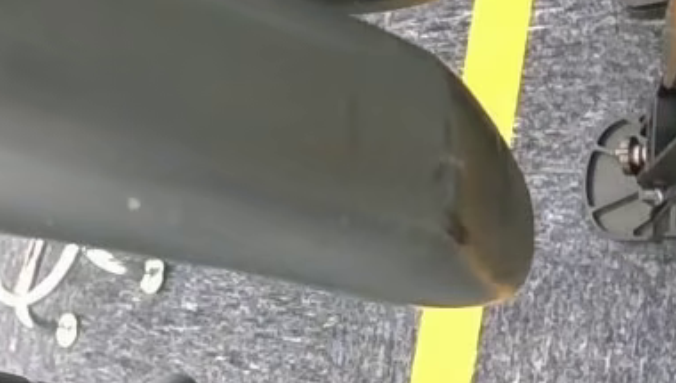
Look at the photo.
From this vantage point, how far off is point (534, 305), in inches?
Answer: Point (534, 305) has a depth from the camera of 26.7in.
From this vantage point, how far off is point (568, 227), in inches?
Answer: Point (568, 227) has a depth from the camera of 26.7in.
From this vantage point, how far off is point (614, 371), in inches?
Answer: Point (614, 371) has a depth from the camera of 24.5in.
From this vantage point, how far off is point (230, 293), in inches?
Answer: Point (230, 293) has a depth from the camera of 36.7in.
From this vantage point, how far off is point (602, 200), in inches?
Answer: Point (602, 200) has a depth from the camera of 25.6in.
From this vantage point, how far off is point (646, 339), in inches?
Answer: Point (646, 339) has a depth from the camera of 24.1in.
